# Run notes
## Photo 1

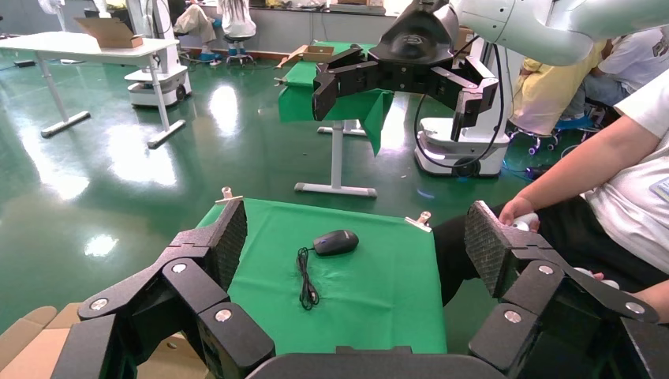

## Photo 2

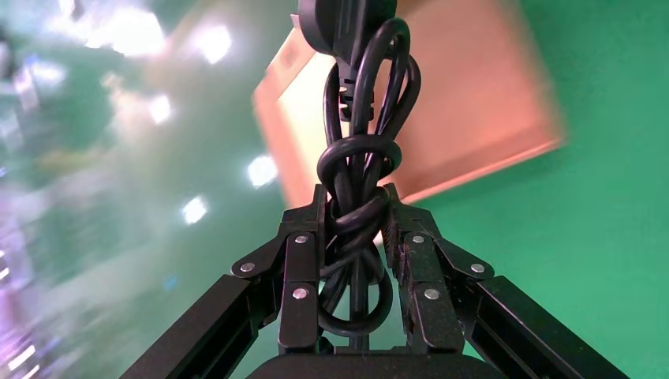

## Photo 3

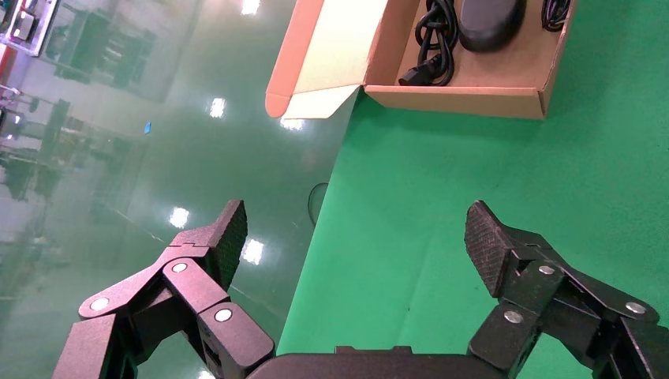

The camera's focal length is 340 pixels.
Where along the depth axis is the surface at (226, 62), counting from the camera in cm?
Approximately 74.7cm.
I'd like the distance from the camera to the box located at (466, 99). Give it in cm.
32.1cm.
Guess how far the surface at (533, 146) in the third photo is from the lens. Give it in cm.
32.0cm from the camera.
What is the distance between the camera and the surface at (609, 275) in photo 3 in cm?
Looks like 27.3cm.
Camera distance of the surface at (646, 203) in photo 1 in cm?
61.2cm or so.
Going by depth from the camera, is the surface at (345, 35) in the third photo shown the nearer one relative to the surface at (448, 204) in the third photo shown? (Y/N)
N
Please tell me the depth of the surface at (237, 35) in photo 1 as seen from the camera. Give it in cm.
457.5cm.
